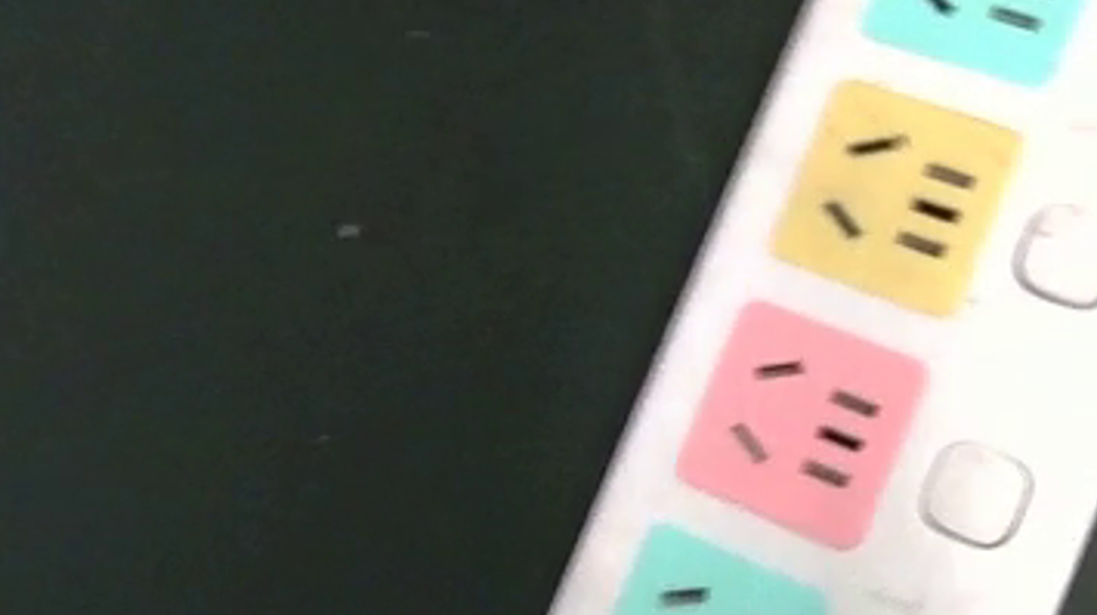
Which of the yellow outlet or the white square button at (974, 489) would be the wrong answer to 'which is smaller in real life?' the yellow outlet
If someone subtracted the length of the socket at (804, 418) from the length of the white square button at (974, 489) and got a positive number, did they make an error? yes
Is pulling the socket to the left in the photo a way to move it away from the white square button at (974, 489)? yes
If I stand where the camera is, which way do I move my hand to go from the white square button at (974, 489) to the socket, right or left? left
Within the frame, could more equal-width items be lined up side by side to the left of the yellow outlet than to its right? yes
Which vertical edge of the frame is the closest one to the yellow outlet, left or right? right
